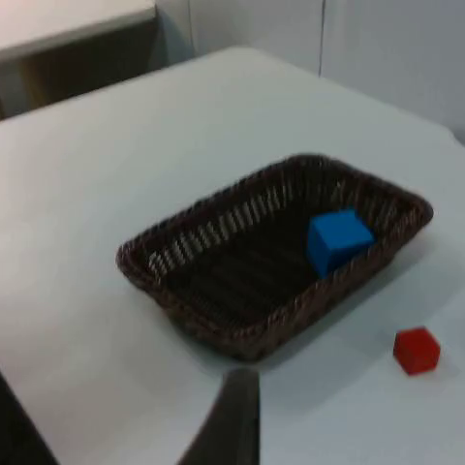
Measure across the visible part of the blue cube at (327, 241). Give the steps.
Actual size ≈ 6.8 cm
Edges: (307, 255), (361, 219)
Size in the image = sqrt((361 - 307)^2 + (255 - 219)^2) = 65 px
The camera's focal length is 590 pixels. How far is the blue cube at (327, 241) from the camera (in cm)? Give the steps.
Depth = focal length * actual size / size in the image = 590 * 6.8 / 65 = 61.7 cm
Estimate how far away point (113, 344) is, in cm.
56.9
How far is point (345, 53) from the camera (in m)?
0.98
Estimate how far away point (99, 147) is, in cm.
86.9
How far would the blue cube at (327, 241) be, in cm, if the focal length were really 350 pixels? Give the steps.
Depth = focal length * actual size / size in the image = 350 * 6.8 / 65 = 36.6 cm
